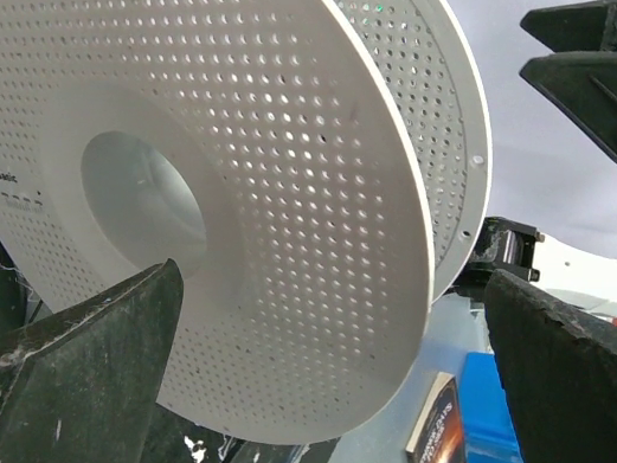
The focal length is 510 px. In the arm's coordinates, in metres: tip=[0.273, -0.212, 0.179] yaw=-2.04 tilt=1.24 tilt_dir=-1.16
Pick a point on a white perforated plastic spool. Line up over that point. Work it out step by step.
White perforated plastic spool: at (148, 50)
Going straight down, the gripper lands at: (8, 237)
Error right in the picture ≈ -0.036 m (measured in the arm's xy plane; from this camera angle, the point appears right of the landing spot)
Error up in the picture ≈ 0.059 m
Picture right, in the arm's axes = (cos(yaw), sin(yaw)) = (cos(-2.04), sin(-2.04)) = (-0.452, -0.892)
Picture up, in the arm's axes = (-sin(yaw), cos(yaw)) = (0.892, -0.452)
Move = error right · picture right + error up · picture up = -0.036 · (-0.452, -0.892) + 0.059 · (0.892, -0.452) = (0.069, 0.005) m
Target = tip + move = (0.273, -0.212) + (0.069, 0.005) = (0.342, -0.207) m
Distance to move = √(0.069² + 0.005²) = 0.069 m
Lined up already (within 0.02 m)? 0.069 ≥ 0.02, so no
